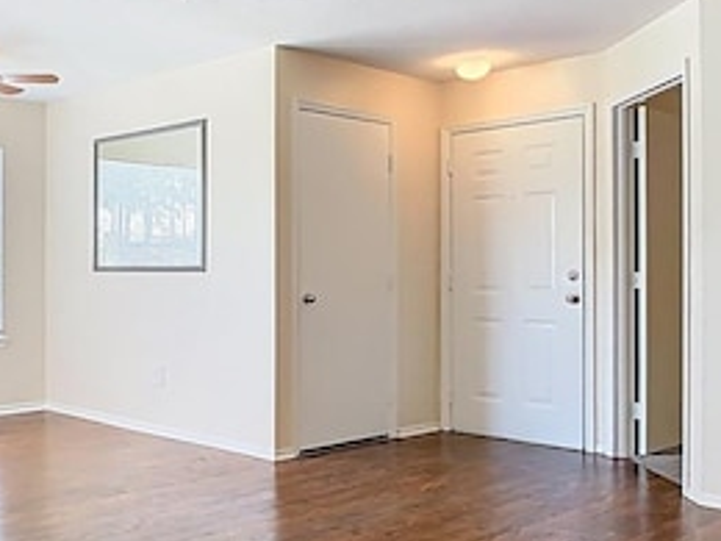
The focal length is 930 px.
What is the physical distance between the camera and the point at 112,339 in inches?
261

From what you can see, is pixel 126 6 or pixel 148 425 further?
pixel 148 425

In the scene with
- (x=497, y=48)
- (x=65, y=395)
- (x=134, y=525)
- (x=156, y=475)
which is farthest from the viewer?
(x=65, y=395)

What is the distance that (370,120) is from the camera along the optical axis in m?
6.25

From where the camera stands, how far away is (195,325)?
6.02m

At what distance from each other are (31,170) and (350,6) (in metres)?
3.39

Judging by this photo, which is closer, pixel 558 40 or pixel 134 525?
pixel 134 525

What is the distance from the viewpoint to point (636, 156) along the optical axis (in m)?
6.13

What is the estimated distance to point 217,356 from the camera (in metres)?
5.88

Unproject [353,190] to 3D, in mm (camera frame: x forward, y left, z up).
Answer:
(6122, 73, 512)

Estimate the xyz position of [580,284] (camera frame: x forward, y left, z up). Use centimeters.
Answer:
(624, -131, -9)

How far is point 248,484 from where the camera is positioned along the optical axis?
4.89 metres

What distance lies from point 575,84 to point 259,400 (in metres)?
2.77

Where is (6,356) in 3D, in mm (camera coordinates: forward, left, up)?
(6857, 2730, -669)

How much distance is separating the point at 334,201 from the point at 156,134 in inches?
53.2

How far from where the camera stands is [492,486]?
200 inches

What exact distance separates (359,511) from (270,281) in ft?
5.35

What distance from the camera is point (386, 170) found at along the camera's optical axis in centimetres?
639

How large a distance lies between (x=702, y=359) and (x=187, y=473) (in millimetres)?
2625

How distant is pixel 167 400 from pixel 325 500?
197 cm

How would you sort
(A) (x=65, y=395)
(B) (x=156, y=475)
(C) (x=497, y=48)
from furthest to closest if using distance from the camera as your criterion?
(A) (x=65, y=395) > (C) (x=497, y=48) > (B) (x=156, y=475)

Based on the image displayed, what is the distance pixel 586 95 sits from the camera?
6187 millimetres

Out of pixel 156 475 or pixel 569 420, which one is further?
pixel 569 420
